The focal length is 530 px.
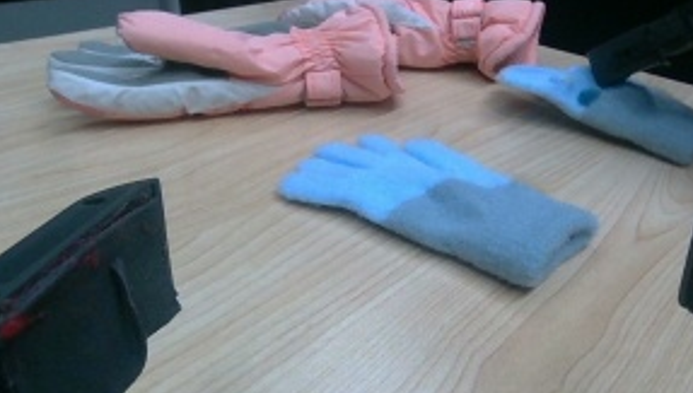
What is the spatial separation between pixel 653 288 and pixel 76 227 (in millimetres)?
199

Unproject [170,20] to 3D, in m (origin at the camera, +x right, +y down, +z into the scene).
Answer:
(-0.100, -0.101, 0.303)

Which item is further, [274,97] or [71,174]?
[274,97]

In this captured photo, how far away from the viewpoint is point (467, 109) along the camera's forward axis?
1.119ft

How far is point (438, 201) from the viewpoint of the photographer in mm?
219

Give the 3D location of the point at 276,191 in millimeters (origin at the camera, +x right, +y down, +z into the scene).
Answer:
(-33, -2, 251)

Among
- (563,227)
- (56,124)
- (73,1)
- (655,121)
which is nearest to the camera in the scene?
(563,227)

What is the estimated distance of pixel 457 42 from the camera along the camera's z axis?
382 mm

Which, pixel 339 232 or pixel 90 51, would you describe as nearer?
pixel 339 232

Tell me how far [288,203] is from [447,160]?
0.265 feet

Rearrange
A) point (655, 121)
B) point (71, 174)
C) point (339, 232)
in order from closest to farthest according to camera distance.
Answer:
point (339, 232) → point (71, 174) → point (655, 121)

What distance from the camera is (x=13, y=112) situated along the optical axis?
32.5 cm

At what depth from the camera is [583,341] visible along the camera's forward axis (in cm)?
17.3

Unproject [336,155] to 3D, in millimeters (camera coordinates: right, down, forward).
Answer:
(-4, -20, 261)

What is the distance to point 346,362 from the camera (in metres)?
0.17

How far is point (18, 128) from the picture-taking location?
1.005 feet

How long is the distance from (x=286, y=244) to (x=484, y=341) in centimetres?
8.7

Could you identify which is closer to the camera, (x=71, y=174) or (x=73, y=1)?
(x=71, y=174)

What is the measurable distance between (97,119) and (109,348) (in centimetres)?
27.6

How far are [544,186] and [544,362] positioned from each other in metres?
0.12

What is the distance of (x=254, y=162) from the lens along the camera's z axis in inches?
10.84

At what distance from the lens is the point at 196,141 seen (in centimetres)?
29.6

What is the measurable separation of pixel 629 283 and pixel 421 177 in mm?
96
